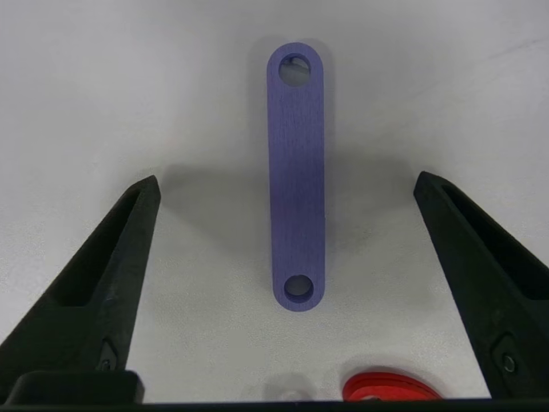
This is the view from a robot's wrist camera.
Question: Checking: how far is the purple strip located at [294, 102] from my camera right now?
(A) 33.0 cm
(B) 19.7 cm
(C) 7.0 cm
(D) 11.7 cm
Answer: D

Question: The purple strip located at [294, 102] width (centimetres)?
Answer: 1.7 cm

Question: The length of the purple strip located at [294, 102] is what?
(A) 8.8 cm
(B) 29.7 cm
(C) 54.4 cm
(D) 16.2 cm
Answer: A

